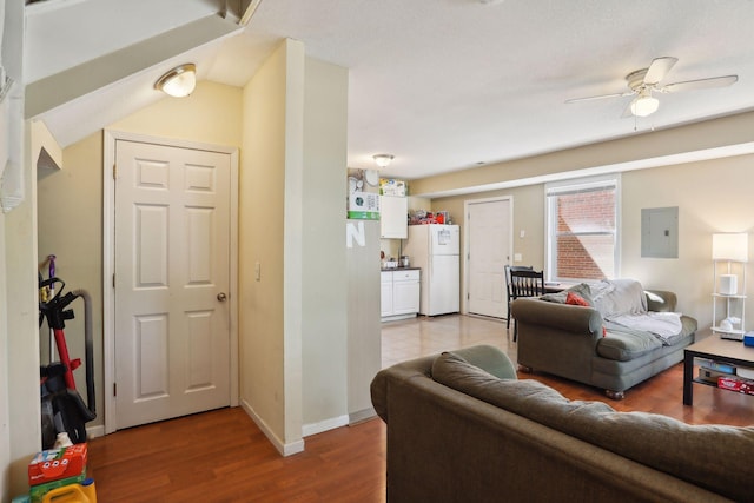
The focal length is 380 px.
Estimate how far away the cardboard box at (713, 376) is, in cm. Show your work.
Edges: (699, 368), (731, 375)
Real size: about 26.6 cm
Size in the image = sqrt((731 - 699)^2 + (375 - 368)^2) = 33 px
Distance = focal length * real size / size in the image = 380 * 26.6 / 33 = 306.3 cm
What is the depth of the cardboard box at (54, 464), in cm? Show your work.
Edges: (27, 471), (87, 457)
Real size: about 25.3 cm
Size in the image = sqrt((87 - 27)^2 + (471 - 457)^2) = 62 px
Distance = focal length * real size / size in the image = 380 * 25.3 / 62 = 155.1 cm
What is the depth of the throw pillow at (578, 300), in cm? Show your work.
Edges: (565, 300), (589, 304)
Real size: about 22.7 cm
Size in the image = sqrt((589 - 565)^2 + (304 - 300)^2) = 24 px
Distance = focal length * real size / size in the image = 380 * 22.7 / 24 = 359.4 cm
